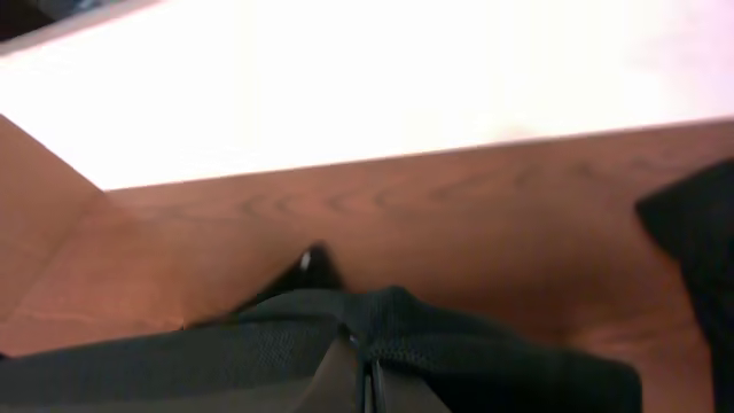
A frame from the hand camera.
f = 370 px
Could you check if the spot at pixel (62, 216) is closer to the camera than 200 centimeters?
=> Yes
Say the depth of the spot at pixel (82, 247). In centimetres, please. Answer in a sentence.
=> The estimated depth of the spot at pixel (82, 247) from the camera is 88.3 centimeters.
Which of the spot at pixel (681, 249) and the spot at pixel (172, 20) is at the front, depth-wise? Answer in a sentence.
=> Of the spot at pixel (172, 20) and the spot at pixel (681, 249), the one nearer the lens is the spot at pixel (681, 249).
